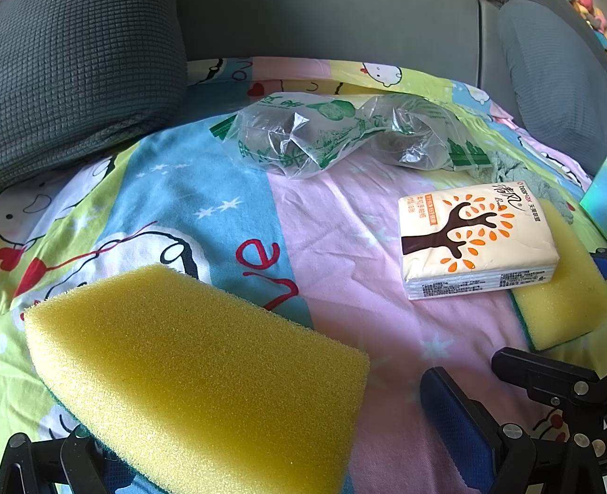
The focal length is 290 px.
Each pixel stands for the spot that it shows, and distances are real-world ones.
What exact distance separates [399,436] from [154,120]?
1.062ft

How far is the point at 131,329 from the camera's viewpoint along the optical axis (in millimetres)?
67

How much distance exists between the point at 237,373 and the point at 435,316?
0.298 feet

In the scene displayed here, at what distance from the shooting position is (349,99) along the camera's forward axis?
0.38 meters

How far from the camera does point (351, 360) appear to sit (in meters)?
0.08

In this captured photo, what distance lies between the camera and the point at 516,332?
10.9 centimetres

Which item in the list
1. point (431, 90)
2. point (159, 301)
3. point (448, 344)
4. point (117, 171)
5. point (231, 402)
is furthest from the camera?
point (431, 90)

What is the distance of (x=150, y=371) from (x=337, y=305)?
81mm

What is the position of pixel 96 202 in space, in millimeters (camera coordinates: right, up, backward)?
(-154, 39, -176)

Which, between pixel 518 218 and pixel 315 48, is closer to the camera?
pixel 518 218

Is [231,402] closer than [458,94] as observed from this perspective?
Yes

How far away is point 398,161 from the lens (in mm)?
198

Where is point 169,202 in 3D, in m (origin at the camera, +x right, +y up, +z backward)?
(-0.085, 0.030, -0.170)

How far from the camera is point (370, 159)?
222 millimetres

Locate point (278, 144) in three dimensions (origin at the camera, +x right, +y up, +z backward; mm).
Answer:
(-14, 61, -165)

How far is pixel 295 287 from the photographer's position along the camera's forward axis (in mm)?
126

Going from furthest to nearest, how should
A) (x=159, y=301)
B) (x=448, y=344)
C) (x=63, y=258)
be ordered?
(x=63, y=258), (x=448, y=344), (x=159, y=301)

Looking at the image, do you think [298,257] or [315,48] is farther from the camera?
[315,48]

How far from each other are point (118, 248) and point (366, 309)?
0.447 ft

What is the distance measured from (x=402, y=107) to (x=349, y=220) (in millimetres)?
92

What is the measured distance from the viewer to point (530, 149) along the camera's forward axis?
0.33 meters

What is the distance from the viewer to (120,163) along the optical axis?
215 mm

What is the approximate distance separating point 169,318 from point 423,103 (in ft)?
0.63
